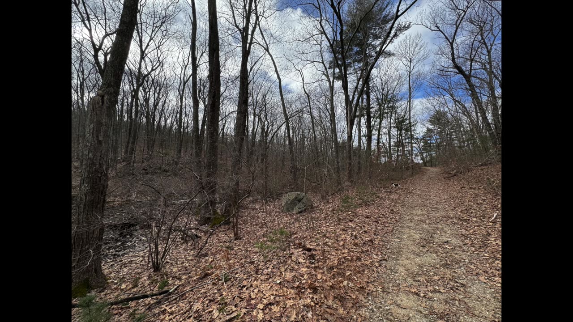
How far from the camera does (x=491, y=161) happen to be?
10836 millimetres

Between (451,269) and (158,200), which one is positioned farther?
(158,200)

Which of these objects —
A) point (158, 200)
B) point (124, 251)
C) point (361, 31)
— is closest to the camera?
point (158, 200)

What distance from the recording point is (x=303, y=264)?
11.9ft

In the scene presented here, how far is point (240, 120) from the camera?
7.93 m

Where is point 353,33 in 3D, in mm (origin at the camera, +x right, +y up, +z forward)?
(3521, 6701, 10156)

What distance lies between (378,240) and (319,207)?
3.59 m

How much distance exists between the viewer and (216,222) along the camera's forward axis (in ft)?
22.2

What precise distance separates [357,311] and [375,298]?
41cm

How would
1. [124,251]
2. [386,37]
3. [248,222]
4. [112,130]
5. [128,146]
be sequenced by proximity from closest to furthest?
[124,251] < [248,222] < [386,37] < [112,130] < [128,146]

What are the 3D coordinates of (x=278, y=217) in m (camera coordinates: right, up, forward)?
(-0.32, -2.20, 7.52)

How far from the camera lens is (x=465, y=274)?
3.35m

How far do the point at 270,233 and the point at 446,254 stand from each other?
4149 mm

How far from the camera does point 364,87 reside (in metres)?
11.1

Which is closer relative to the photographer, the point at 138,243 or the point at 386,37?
the point at 138,243

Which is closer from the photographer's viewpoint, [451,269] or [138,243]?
[451,269]

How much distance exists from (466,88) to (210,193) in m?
16.5

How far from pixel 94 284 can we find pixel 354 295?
4734 mm

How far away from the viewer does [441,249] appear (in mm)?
4211

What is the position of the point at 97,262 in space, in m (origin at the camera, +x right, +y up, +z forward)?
(-3.60, -1.93, 3.67)

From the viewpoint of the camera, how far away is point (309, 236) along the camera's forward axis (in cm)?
494

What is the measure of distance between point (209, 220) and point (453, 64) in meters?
17.0

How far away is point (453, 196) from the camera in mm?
8438
